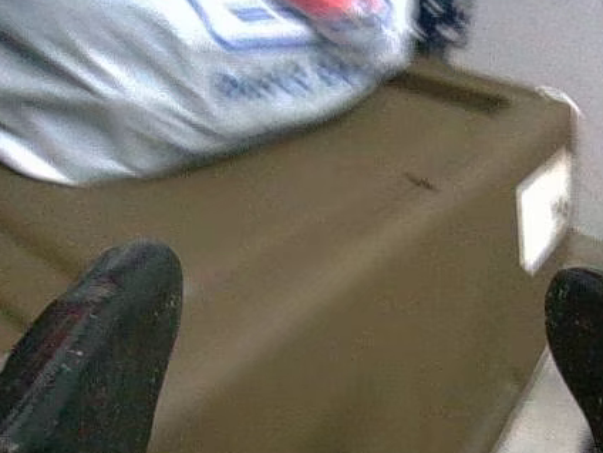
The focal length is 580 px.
The depth of the brown case at [344, 332] is 19.8 centimetres.
The z-distance from the camera to the white label at [542, 207] is 32.3 centimetres.
Of the white plastic bag at [158, 34] and point [191, 157], the lower depth value goes to the white plastic bag at [158, 34].
How much farther point [246, 2] is than point [13, 287] from the camera: 8.5 centimetres.
In camera coordinates, point [78, 10] has a depth of 22.6 centimetres.
Of point [541, 140] and point [423, 195], the one sitting further away is point [541, 140].
From the lens, point [343, 175] is about 27.6 centimetres away.
